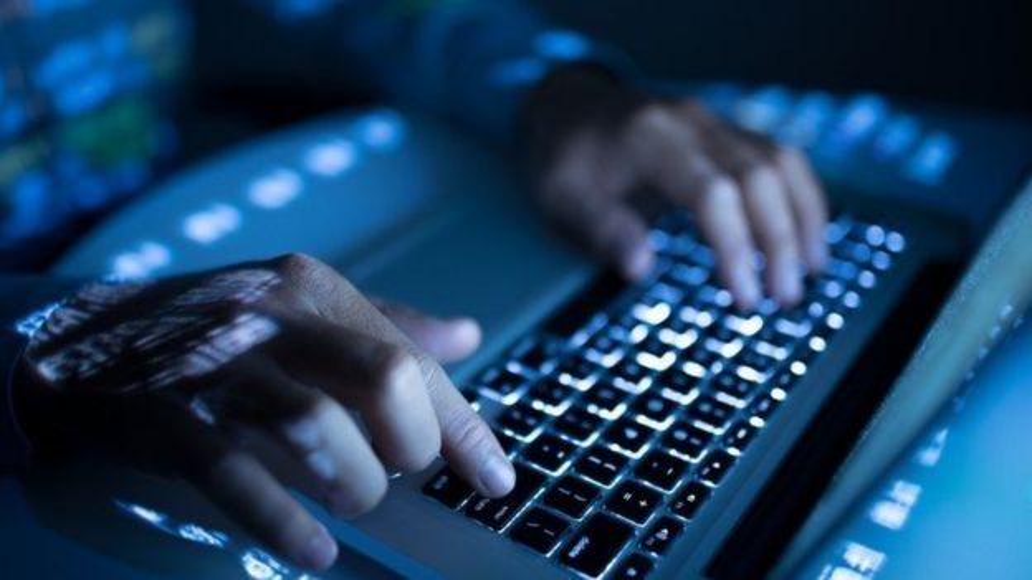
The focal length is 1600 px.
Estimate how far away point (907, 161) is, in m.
0.646
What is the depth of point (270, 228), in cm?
59.7
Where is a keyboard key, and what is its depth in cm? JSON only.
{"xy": [506, 503], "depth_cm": 45.4}
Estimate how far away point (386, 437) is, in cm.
43.9
